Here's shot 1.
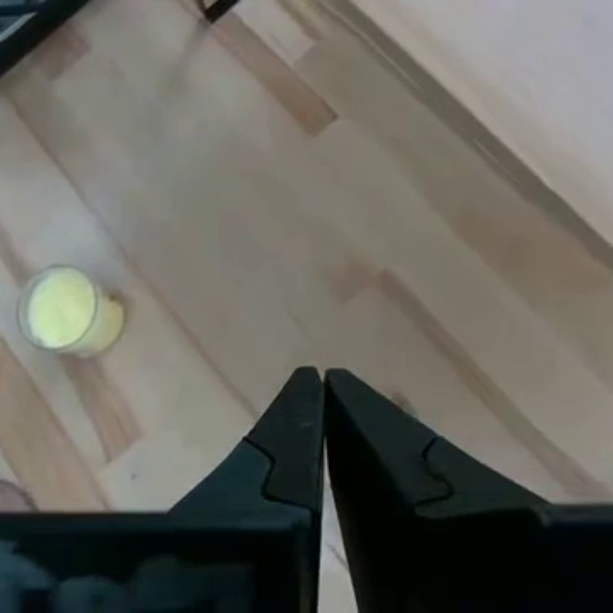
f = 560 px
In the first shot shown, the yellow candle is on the left.
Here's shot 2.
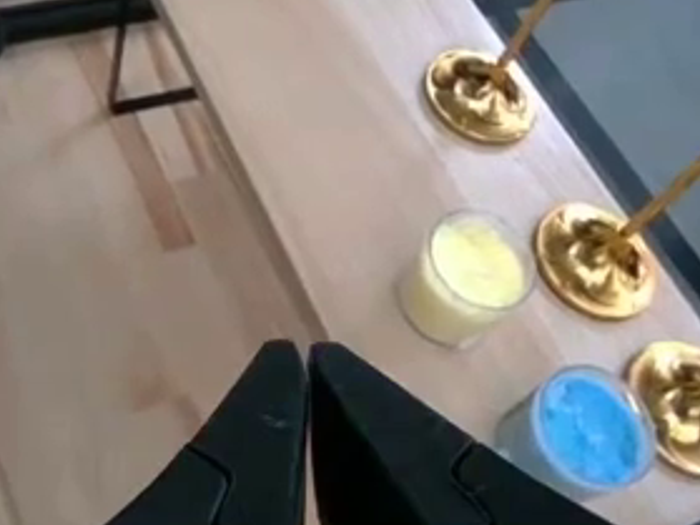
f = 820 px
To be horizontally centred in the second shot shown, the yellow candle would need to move left.
